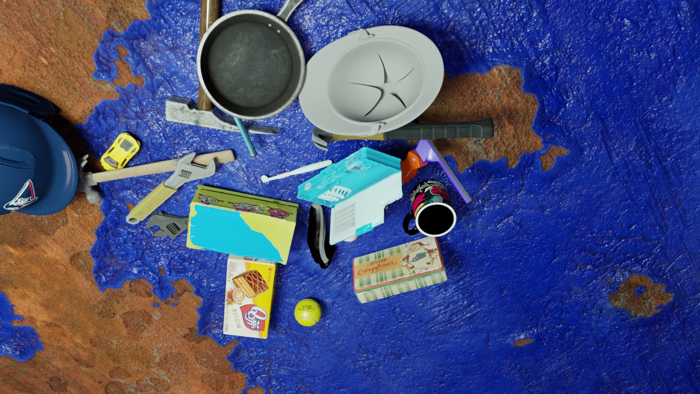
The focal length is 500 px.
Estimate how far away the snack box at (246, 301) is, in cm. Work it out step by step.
Opposite edges: (251, 258), (244, 336)
Real span across the view ≈ 18.6 cm
Apparent span = sqrt((251 - 244)^2 + (336 - 258)^2) = 78 px
Distance = focal length * real span / apparent span = 500 * 18.6 / 78 = 119.2 cm
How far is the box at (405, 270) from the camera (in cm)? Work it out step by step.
Opposite edges: (353, 282), (442, 258)
Real span across the view ≈ 20.6 cm
Apparent span = sqrt((442 - 353)^2 + (282 - 258)^2) = 92 px
Distance = focal length * real span / apparent span = 500 * 20.6 / 92 = 112.0 cm
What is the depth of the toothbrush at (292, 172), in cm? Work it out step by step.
Opposite edges: (261, 179), (332, 162)
Real span across the view ≈ 15.5 cm
Apparent span = sqrt((332 - 261)^2 + (179 - 162)^2) = 73 px
Distance = focal length * real span / apparent span = 500 * 15.5 / 73 = 106.2 cm
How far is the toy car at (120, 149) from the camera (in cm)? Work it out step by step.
Opposite edges: (133, 136), (105, 170)
Real span across the view ≈ 8.9 cm
Apparent span = sqrt((133 - 105)^2 + (170 - 136)^2) = 44 px
Distance = focal length * real span / apparent span = 500 * 8.9 / 44 = 101.1 cm
